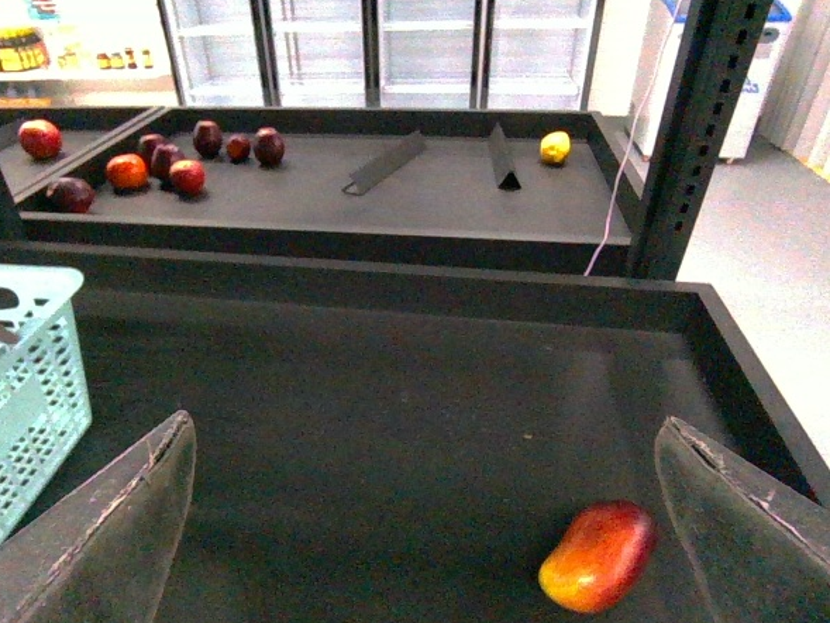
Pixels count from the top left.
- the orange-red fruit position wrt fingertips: 17cm right, 32cm down and 21cm forward.
